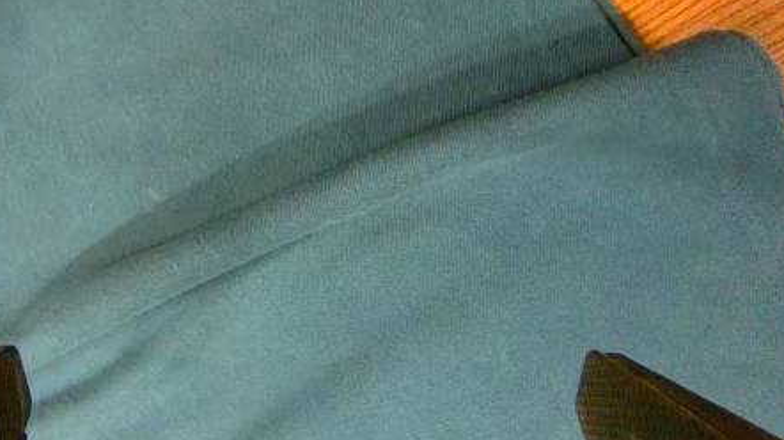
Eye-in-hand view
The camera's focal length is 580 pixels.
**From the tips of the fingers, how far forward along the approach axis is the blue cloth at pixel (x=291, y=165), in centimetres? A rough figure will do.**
15

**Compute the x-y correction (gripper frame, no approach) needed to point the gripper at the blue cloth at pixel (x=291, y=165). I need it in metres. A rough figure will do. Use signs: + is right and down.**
-0.01, 0.03

